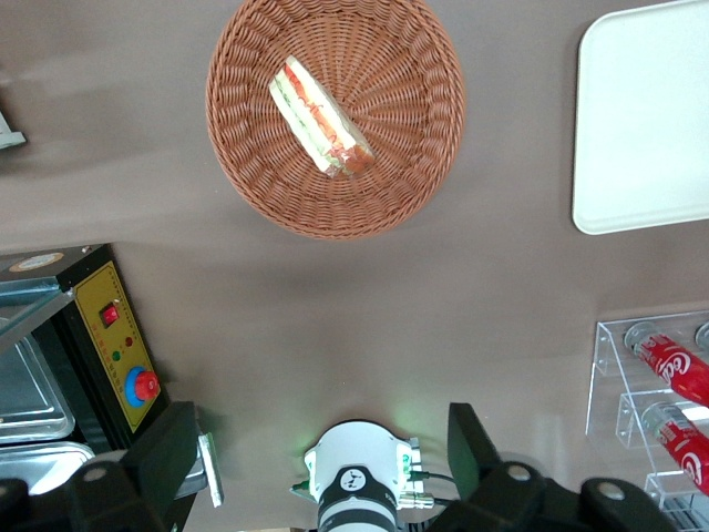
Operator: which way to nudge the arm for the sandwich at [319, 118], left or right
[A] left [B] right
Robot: A
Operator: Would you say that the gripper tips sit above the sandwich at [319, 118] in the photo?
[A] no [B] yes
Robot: A
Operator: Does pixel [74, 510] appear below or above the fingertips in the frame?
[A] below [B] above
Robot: A
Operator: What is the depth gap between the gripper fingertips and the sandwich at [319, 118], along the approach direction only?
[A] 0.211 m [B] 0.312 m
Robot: B
